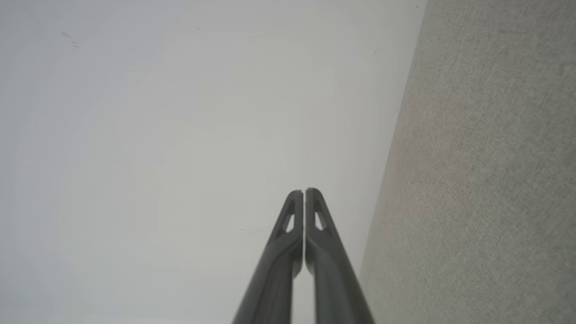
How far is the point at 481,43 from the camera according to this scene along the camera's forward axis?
0.628 ft

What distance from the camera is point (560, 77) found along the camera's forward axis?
12.8cm

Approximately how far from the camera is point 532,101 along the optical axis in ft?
0.48

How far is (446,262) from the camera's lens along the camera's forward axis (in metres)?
0.23

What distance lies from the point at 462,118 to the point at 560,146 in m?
0.09

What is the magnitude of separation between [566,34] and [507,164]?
3.20 inches

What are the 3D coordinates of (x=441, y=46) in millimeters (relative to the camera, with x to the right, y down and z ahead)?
(160, -120, 258)

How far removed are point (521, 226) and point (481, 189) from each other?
41 millimetres

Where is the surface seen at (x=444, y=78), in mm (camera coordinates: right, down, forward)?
(155, -82, 247)

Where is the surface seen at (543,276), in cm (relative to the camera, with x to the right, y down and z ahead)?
(14.6, 6.5, 13.9)

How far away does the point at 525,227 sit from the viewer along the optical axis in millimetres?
151

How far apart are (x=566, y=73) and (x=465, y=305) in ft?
0.60

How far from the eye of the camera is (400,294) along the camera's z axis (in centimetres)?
34.1

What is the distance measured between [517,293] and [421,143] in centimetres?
17.5

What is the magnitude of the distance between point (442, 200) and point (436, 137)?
0.06 metres

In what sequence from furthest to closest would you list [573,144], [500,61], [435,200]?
1. [435,200]
2. [500,61]
3. [573,144]

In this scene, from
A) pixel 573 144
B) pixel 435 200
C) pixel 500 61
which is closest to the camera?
pixel 573 144

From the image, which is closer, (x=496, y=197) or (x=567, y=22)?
(x=567, y=22)

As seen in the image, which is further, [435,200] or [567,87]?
[435,200]

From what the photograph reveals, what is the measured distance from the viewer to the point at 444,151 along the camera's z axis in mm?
242

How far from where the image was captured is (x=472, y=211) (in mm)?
199

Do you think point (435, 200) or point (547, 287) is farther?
point (435, 200)

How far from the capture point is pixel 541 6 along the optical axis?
0.451 ft
